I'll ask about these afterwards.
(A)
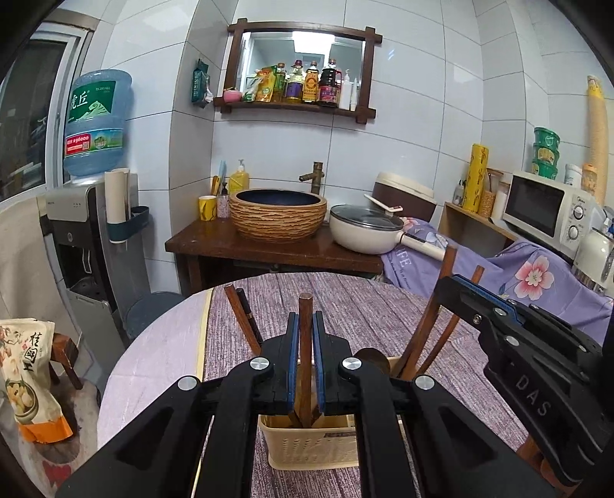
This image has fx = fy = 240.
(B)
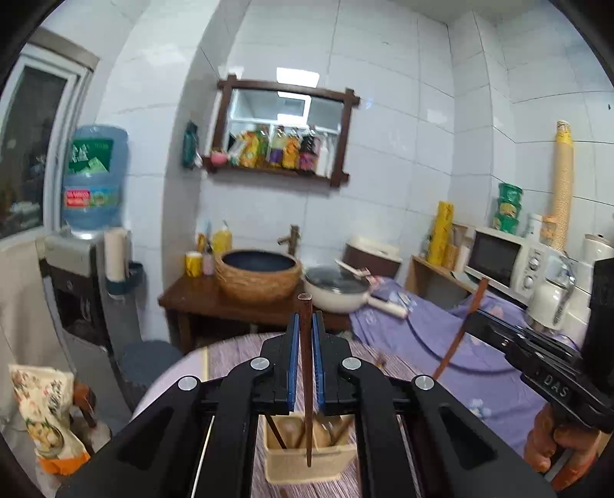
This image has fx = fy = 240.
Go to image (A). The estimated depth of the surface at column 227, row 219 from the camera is 104.7 cm.
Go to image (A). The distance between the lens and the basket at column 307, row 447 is 15.3 cm.
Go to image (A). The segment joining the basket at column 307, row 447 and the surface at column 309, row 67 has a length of 126.1 cm.
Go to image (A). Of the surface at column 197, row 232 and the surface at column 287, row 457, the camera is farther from the surface at column 197, row 232.
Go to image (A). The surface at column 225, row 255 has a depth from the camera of 77.5 cm.
